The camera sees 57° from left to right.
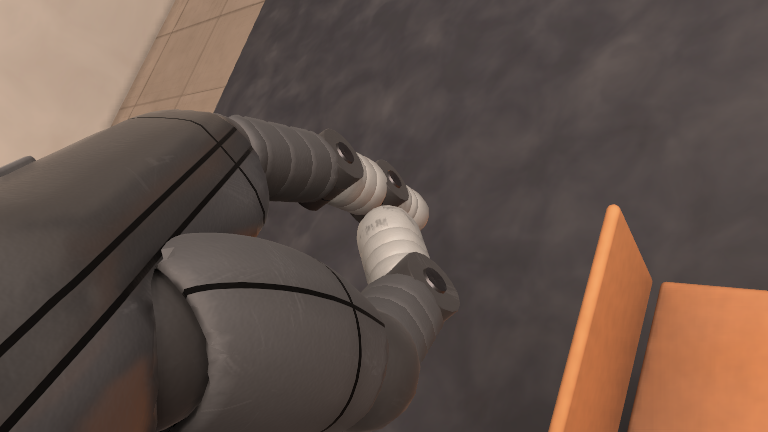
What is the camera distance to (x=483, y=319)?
403 mm

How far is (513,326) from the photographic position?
38.8 centimetres

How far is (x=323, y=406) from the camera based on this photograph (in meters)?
0.090

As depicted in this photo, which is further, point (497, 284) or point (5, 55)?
point (5, 55)

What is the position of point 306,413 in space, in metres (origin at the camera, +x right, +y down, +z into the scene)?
(-0.010, 0.024, 0.088)

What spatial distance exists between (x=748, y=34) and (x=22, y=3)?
3205 mm

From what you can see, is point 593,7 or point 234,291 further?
point 593,7

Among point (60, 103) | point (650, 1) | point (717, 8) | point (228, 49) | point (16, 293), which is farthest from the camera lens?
point (60, 103)

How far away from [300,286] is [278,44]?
67.2 cm

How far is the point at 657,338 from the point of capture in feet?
0.786

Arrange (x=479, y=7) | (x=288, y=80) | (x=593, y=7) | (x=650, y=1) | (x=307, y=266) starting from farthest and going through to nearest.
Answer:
1. (x=288, y=80)
2. (x=479, y=7)
3. (x=593, y=7)
4. (x=650, y=1)
5. (x=307, y=266)

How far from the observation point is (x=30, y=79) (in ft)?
9.845

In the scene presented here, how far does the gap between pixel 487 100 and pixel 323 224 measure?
15.4 centimetres

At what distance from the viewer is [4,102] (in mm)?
2929

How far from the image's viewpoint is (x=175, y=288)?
3.08 inches

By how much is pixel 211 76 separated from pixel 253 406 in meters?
2.843

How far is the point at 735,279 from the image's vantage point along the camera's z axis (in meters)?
0.323

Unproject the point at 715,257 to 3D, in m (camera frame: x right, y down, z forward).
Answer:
(0.155, 0.019, 0.334)

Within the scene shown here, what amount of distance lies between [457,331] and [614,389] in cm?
19.1

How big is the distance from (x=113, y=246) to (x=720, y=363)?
20.5 centimetres

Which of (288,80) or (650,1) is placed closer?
(650,1)

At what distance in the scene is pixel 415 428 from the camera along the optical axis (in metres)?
0.398

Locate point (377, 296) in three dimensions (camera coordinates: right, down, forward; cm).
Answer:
(-0.1, 1.3, 11.9)
